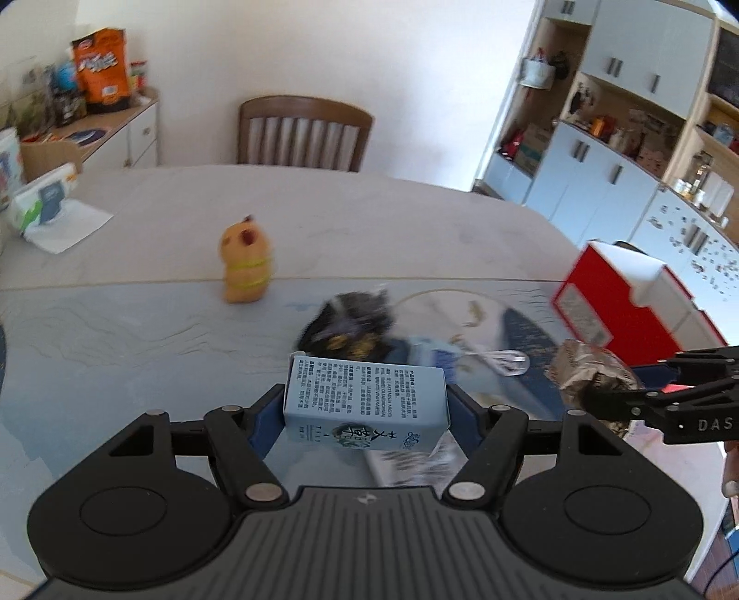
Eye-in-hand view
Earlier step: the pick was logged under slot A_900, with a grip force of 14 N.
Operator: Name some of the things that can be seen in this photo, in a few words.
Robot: Small printed box, black gripper, orange-yellow toy, dark crinkled bag, red-and-white box, wooden chair, cabinets
Operator: What's the camera's distance to the counter near (x=161, y=323) (meters)? Number only.
Robot: 0.269
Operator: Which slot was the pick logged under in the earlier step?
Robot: Slot A_900
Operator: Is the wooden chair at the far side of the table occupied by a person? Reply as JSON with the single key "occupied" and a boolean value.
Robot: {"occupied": false}
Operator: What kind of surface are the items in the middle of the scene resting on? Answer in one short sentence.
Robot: They are resting on a large, light-coloured table.
